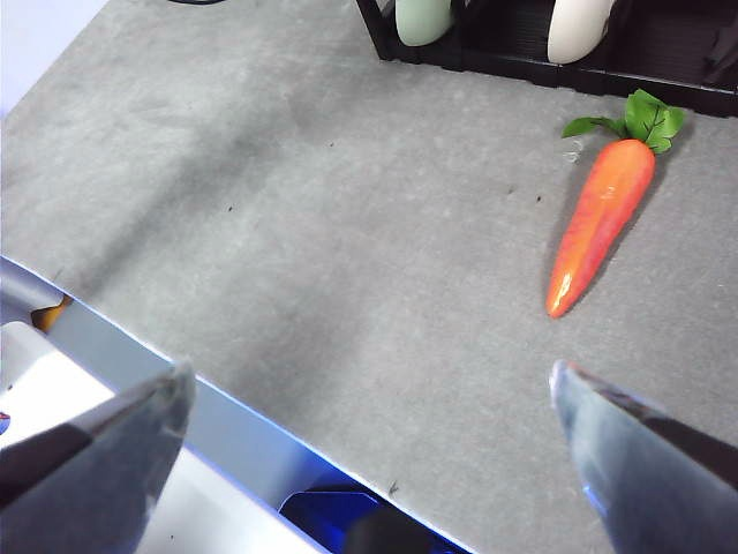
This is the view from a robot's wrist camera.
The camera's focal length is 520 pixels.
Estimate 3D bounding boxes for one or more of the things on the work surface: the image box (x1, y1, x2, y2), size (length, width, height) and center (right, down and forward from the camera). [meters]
1. orange carrot: [545, 90, 684, 317]; [0.179, 0.063, 0.038]; [0.163, -0.057, 0.381] m

